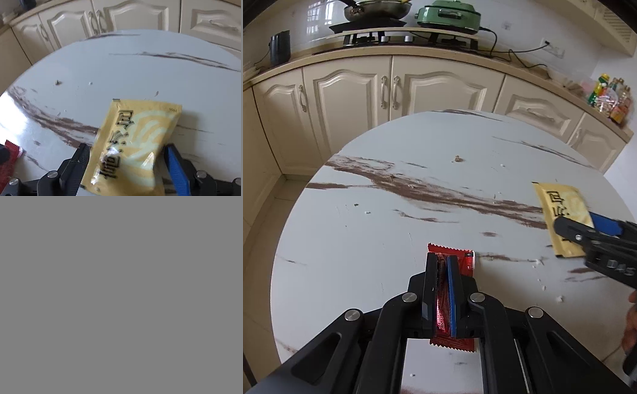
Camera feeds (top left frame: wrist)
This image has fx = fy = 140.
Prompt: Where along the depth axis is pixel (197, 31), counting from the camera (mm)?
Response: 527 millimetres

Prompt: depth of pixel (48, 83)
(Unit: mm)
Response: 214 millimetres

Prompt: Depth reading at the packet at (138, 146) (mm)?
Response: 104 millimetres

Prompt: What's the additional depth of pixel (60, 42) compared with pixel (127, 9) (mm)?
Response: 279 millimetres

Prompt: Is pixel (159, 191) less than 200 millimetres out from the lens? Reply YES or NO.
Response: YES

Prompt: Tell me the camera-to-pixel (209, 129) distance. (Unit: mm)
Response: 124 millimetres

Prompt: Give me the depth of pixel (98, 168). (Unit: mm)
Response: 106 millimetres

